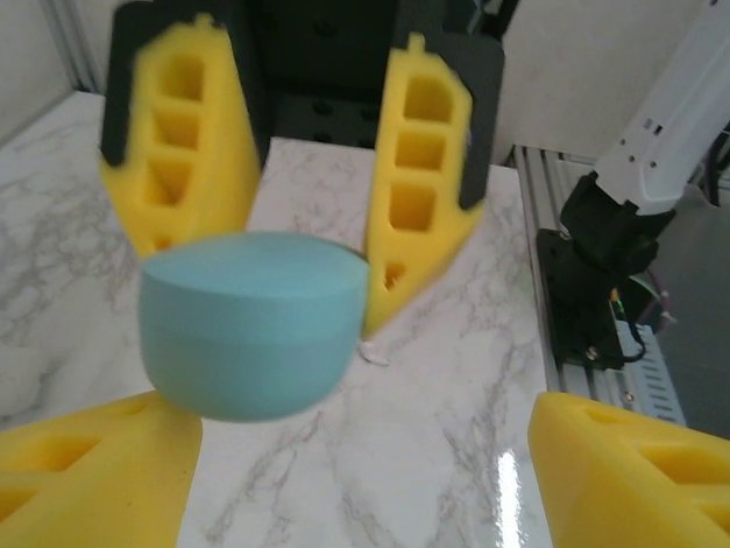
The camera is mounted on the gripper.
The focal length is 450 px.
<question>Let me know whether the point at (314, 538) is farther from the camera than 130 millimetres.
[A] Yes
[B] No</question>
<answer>A</answer>
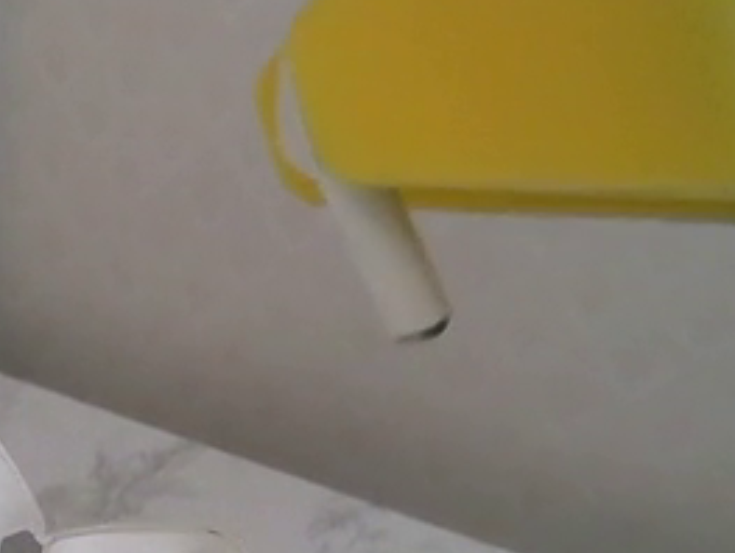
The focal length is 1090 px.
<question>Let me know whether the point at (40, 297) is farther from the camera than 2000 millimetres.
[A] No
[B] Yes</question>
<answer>A</answer>
